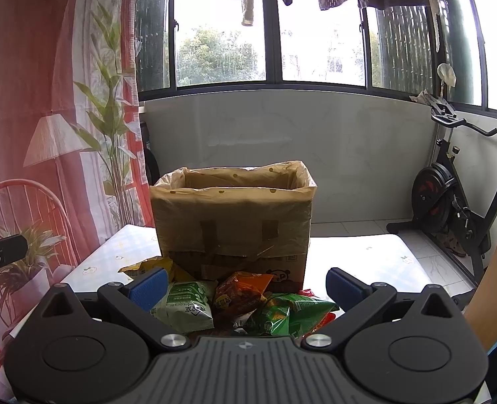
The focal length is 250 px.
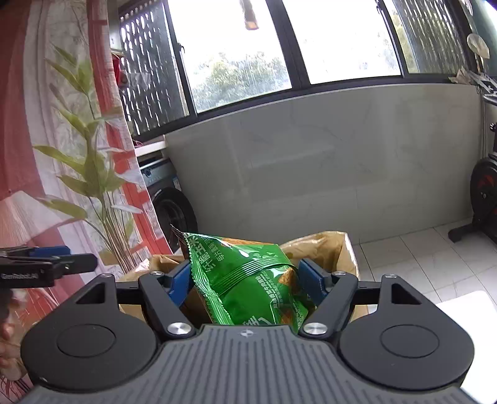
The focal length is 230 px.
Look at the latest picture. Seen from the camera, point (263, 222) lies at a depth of 150 cm.
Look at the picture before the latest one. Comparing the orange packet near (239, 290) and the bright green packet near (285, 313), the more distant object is the orange packet.
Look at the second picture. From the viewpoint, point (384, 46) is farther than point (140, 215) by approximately 29 cm.
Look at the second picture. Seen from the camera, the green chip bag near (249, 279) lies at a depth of 12 cm.
